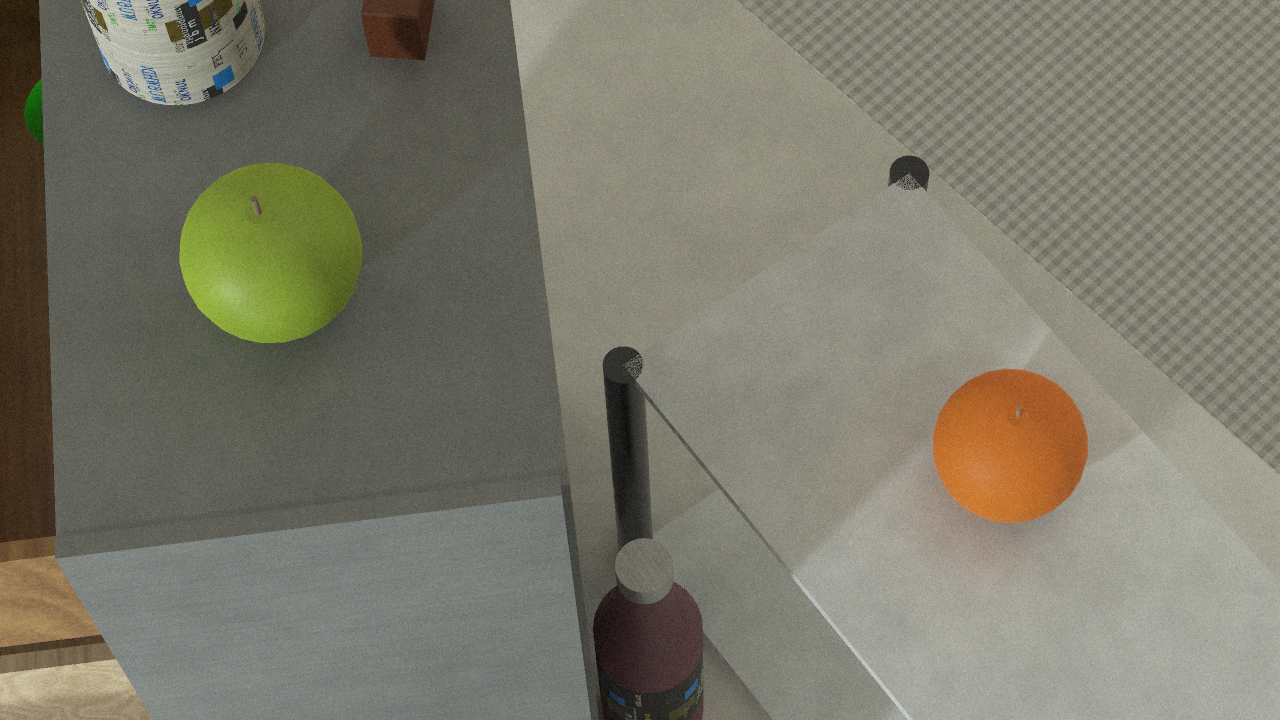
Comparing how far the spot at pixel 725,112 and the bottle at 648,640 are from the camera, the farther is the spot at pixel 725,112.
The spot at pixel 1002,127 has a depth from the camera of 2.47 meters.
The camera is separated from the spot at pixel 1163,296 by 2.39 meters.
Straight-line distance, the spot at pixel 597,679 to the bottle at 648,640: 0.18 meters.
Between the spot at pixel 725,112 and the spot at pixel 1163,296, the distance is 0.77 meters.
In this image, the depth of the spot at pixel 366,585 is roughly 1.04 meters.
